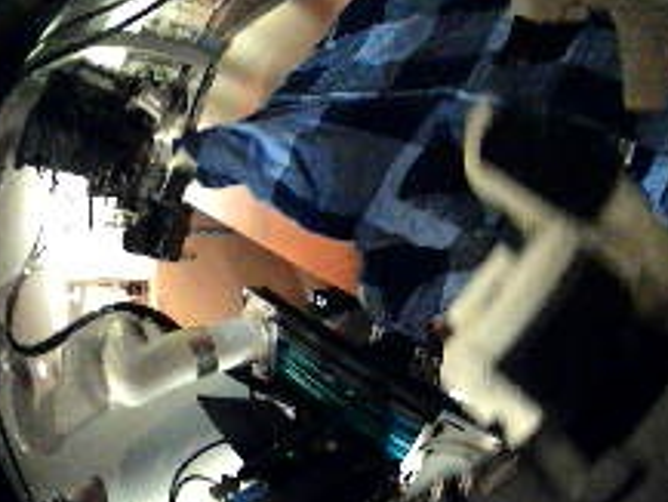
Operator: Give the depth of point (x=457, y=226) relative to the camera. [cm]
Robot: I'd estimate 16.6 cm.
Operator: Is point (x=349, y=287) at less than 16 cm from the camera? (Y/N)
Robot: N
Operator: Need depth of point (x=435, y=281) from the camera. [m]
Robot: I'd estimate 0.190 m.
